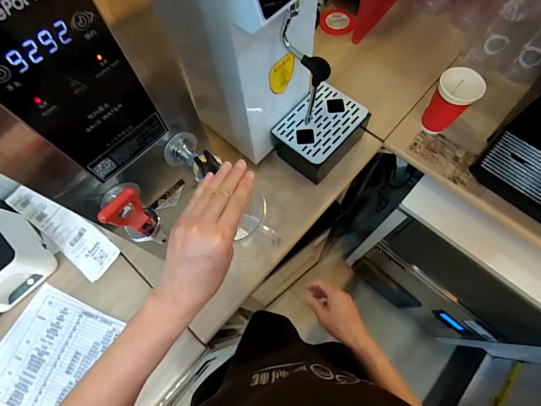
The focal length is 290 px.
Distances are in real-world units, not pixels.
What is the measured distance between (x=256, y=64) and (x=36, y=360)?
70.4 centimetres

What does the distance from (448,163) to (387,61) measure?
34.6cm

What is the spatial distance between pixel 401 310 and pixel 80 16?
1432mm

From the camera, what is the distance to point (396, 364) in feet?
4.244

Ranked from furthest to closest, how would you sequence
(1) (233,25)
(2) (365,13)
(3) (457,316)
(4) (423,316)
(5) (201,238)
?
(4) (423,316)
(3) (457,316)
(2) (365,13)
(1) (233,25)
(5) (201,238)

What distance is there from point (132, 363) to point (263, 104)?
0.454 m

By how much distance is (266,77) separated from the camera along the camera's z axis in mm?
496

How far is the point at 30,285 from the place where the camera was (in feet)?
2.050

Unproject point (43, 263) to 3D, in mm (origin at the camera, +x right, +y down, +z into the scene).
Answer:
(-492, 132, 635)

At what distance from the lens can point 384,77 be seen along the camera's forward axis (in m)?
0.812

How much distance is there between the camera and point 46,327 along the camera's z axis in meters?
0.607

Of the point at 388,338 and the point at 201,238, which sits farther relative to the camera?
the point at 388,338

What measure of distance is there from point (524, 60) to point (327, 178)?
0.569 metres

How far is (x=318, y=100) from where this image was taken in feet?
2.093

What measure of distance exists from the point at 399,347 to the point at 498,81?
3.587 feet

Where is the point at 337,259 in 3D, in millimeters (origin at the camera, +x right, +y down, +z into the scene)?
(325, 277, 1428)

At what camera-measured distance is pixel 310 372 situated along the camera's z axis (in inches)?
14.38

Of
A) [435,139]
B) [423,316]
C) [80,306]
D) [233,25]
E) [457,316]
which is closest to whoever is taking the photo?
[233,25]

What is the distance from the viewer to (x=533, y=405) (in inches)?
32.89

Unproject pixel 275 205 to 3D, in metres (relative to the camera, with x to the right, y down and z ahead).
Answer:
(0.012, 0.007, 0.661)

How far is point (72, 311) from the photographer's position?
2.017 feet

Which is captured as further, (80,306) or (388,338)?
(388,338)

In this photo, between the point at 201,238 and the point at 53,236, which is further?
the point at 53,236
